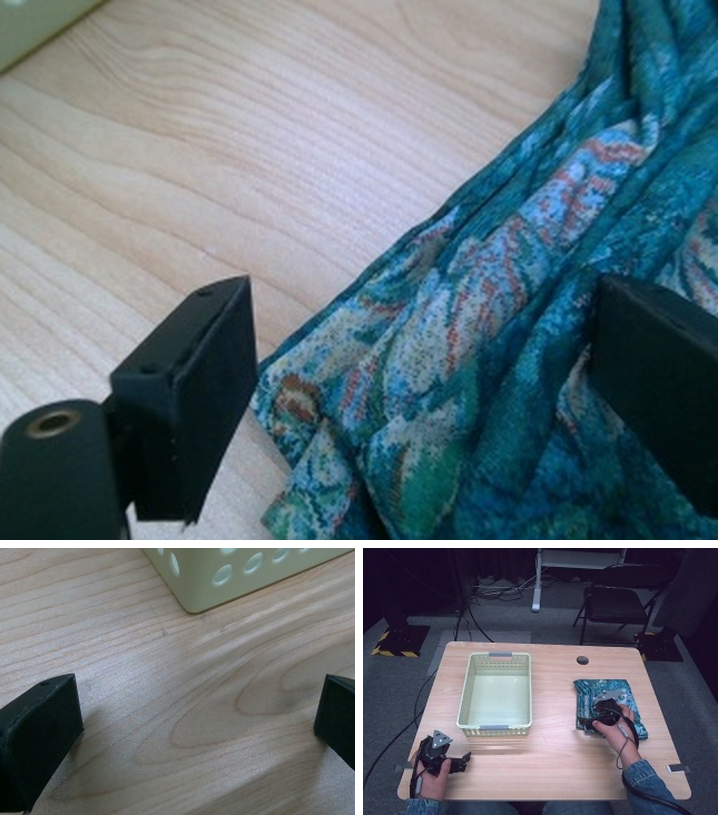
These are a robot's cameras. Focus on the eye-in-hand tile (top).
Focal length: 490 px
<question>Which has the larger depth value, the folded cloth at (595,225) or point (665,376)? Reply in plain English.</question>
<answer>Out of the folded cloth at (595,225) and point (665,376), the one further from the camera is the folded cloth at (595,225).</answer>
<question>In terms of distance from the camera, does point (689,221) exceed point (37,70)? Yes or no?</question>
<answer>No</answer>
<question>How far apart are the folded cloth at (595,225) and point (37,70) in real space, point to point? Reply in plain English.</question>
<answer>The distance of the folded cloth at (595,225) from point (37,70) is about 20.1 centimetres.</answer>
<question>in the picture how much farther away point (680,178) is than point (151,388)
Reply in plain English.</question>
<answer>The difference in camera distance, point (680,178) minus point (151,388), is 3.9 centimetres.</answer>
<question>What's the distance to point (490,399) from the camera position? Reply in plain English.</question>
<answer>The estimated depth of point (490,399) from the camera is 9.8 centimetres.</answer>
